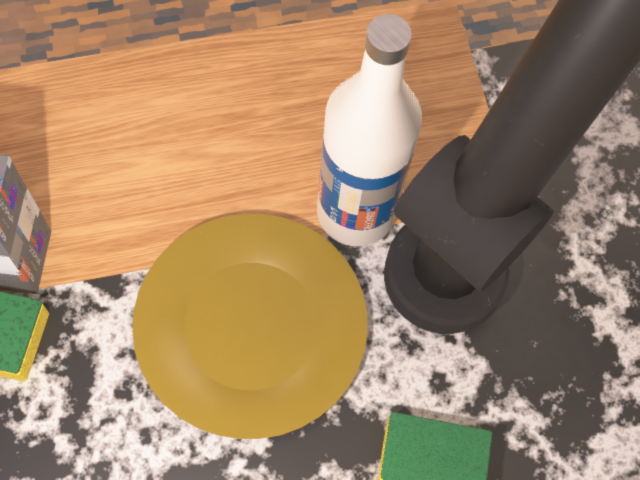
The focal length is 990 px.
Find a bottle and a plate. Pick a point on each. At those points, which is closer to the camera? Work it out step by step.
Bottle: pixel (369, 139), depth ≈ 75.1 cm
Plate: pixel (250, 326), depth ≈ 90.0 cm
Depths: 75.1 < 90.0
Closer to the camera: bottle
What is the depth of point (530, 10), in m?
1.838
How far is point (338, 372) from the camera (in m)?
0.879
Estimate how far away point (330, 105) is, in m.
0.771
